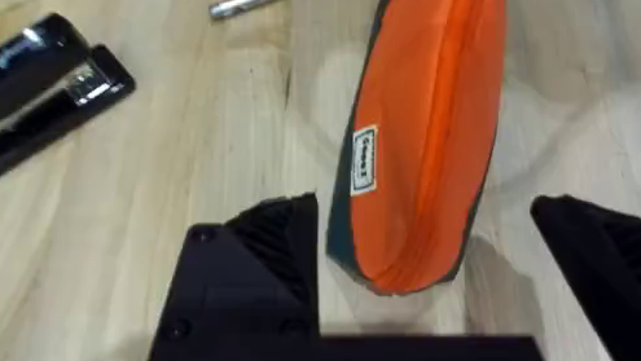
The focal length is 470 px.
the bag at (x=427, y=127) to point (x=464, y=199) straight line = 57 mm
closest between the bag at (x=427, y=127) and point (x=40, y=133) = The bag at (x=427, y=127)
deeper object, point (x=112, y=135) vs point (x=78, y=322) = Point (x=112, y=135)
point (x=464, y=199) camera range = 248 mm
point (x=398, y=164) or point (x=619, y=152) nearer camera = Point (x=398, y=164)
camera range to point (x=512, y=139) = 314 mm
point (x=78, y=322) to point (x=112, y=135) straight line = 118 mm
